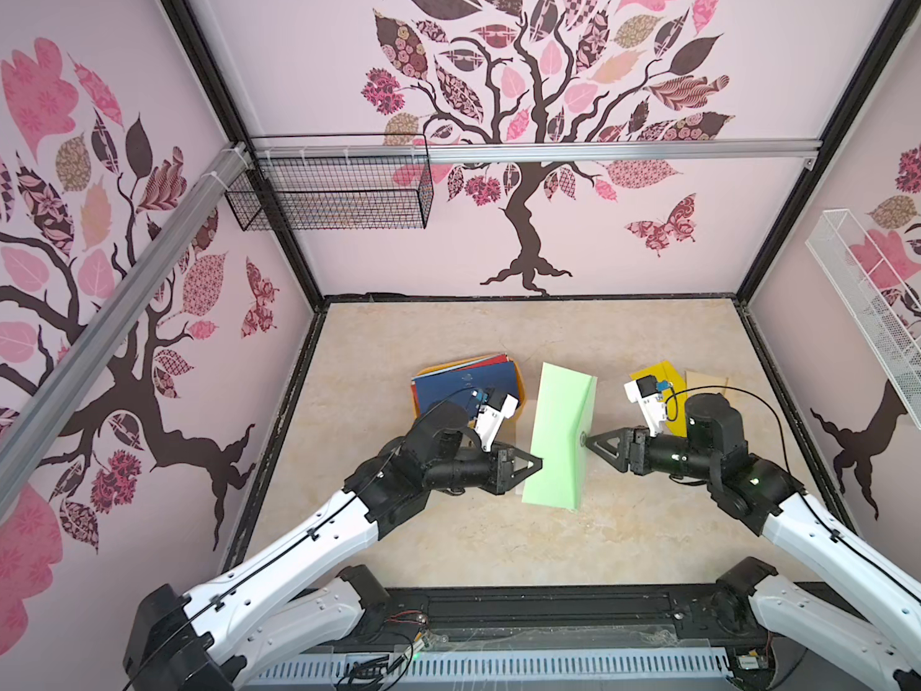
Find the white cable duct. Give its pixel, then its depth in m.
(627, 664), 0.715 m
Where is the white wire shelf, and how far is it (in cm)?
(874, 303), 84.0 cm
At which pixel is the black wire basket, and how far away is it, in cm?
(262, 198), 100.0 cm
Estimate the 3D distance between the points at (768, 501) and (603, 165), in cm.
75.3
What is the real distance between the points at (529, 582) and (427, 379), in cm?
44.3
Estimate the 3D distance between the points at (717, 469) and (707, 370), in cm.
54.8
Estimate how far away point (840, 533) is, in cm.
49.6
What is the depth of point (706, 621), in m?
0.739
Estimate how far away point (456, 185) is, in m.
1.047
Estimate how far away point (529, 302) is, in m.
1.247
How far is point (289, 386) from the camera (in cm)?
111.7
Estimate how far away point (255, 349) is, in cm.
100.8
